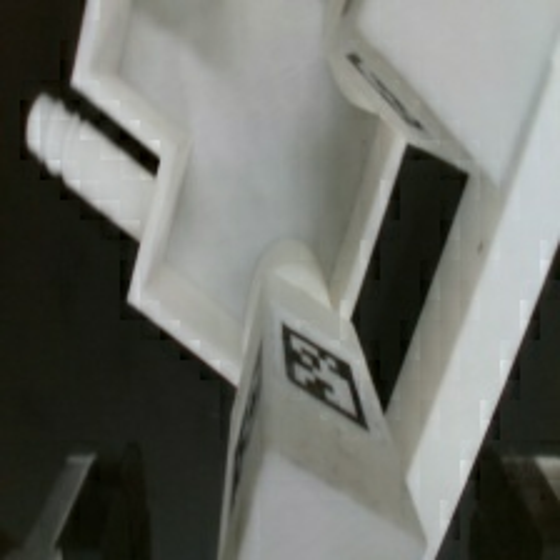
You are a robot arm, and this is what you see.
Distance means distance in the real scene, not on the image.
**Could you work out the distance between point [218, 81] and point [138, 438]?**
3.7 in

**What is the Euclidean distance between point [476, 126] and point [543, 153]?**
3.2 in

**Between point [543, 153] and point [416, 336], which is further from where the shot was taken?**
point [416, 336]

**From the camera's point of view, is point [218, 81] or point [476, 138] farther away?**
point [218, 81]

